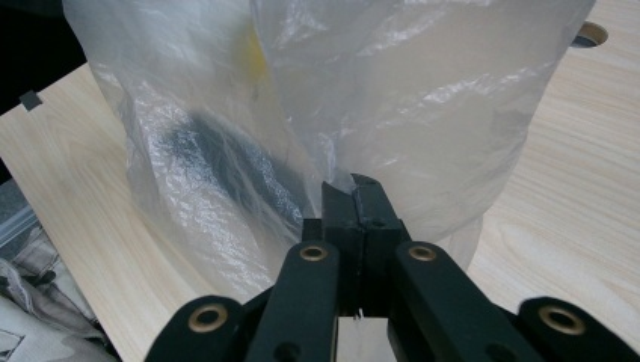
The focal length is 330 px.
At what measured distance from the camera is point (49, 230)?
12.69 inches

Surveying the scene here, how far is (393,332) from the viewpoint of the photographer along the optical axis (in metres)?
0.076

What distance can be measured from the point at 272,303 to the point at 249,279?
0.208 meters

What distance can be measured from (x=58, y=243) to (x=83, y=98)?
223 mm

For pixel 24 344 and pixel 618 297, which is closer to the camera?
pixel 618 297

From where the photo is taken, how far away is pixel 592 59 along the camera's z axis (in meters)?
0.322

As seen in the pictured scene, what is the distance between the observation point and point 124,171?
349 millimetres

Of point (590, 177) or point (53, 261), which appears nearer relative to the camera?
point (590, 177)

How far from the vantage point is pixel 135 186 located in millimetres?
317

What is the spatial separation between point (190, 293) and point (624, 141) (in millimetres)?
374

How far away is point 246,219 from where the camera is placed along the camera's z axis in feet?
0.884

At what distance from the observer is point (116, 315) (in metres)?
0.261

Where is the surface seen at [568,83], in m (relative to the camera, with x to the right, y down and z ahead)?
(0.237, -0.093, 0.311)

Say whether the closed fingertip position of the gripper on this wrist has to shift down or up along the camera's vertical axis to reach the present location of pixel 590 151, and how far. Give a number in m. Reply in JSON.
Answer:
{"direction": "up", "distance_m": 0.031}

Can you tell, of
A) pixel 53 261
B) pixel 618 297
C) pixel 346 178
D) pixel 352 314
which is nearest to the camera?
pixel 352 314

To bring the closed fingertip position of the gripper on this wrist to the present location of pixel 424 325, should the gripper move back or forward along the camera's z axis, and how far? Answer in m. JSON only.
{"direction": "back", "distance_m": 0.055}

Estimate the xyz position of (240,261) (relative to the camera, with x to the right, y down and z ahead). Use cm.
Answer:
(-6.2, 6.4, 26.0)

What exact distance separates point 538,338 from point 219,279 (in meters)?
0.242

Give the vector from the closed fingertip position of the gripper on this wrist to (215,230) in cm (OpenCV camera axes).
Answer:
(-9.5, 3.4, 16.0)

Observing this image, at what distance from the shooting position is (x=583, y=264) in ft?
0.732

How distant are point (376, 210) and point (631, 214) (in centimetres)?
25.8

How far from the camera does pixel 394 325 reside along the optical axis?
0.076 meters

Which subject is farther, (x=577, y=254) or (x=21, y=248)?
(x=21, y=248)

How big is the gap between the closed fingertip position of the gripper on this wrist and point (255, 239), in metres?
0.168

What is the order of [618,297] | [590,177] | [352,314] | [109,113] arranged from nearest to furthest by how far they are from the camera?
[352,314] → [618,297] → [590,177] → [109,113]

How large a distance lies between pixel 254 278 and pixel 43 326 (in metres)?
0.199

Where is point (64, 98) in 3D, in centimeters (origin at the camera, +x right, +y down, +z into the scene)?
(-35.0, -11.3, 44.7)
